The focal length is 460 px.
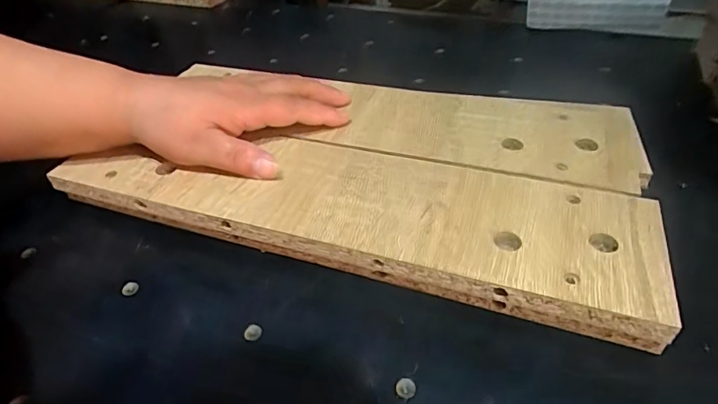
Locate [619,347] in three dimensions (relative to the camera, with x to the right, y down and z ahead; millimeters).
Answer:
(129, 72, 226)

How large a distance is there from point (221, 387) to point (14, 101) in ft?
0.738

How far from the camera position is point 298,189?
293 mm

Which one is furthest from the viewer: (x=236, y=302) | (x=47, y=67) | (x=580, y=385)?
(x=47, y=67)

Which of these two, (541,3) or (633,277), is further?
(541,3)

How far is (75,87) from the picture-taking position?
0.298 metres

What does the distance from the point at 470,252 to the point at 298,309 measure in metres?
0.098

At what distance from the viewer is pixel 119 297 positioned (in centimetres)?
26.4

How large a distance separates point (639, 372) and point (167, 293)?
24.8 centimetres

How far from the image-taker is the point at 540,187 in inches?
11.18

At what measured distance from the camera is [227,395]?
0.214 m

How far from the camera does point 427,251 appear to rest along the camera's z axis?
0.804 ft

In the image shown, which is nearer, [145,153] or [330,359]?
[330,359]

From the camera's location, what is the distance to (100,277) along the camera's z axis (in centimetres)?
27.8

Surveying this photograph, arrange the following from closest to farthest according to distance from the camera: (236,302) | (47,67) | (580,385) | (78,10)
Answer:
(580,385) < (236,302) < (47,67) < (78,10)

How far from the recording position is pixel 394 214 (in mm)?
271

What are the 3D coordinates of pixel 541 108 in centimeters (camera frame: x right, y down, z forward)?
(14.6, -7.5, 36.6)

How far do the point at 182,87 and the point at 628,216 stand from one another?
0.290 metres

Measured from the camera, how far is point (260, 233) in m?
0.269

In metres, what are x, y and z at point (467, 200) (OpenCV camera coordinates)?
(0.066, -0.001, 0.277)

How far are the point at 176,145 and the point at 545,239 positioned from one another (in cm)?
23.3

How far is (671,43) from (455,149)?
0.310 m
